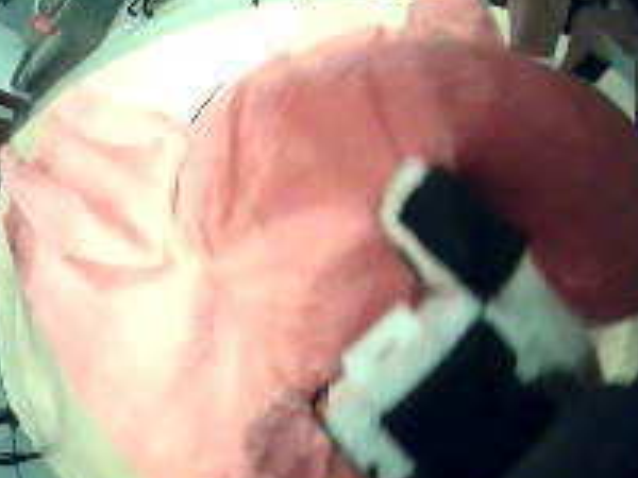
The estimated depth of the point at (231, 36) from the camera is 129 mm.
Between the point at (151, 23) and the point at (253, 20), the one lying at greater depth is the point at (151, 23).
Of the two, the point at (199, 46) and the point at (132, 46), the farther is the point at (132, 46).
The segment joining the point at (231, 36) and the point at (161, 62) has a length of 70 mm.
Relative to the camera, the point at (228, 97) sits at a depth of 124 mm.
